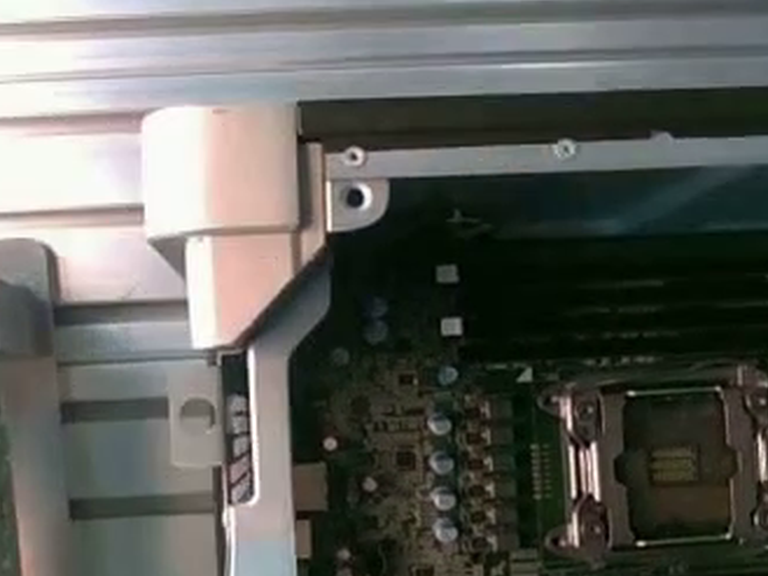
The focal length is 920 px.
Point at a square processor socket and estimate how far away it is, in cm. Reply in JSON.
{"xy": [673, 451], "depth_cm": 36.2}
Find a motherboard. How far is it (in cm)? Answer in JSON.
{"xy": [631, 479], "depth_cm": 36.1}
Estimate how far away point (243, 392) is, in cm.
22.9
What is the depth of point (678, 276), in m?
0.36
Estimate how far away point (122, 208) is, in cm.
38.2
